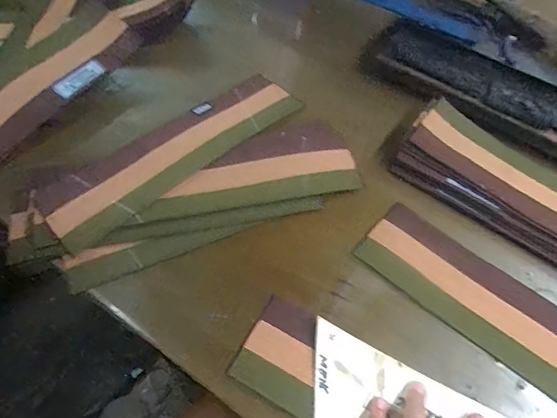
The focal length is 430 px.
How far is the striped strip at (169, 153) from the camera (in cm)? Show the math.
Endpoints: (50, 230), (272, 84)
Actual size ≈ 27.2 cm
Size in pixels = sqrt((272 - 50)^2 + (230 - 84)^2) = 266 px
Distance = focal length * actual size / size in pixels = 430 * 27.2 / 266 = 44.0 cm
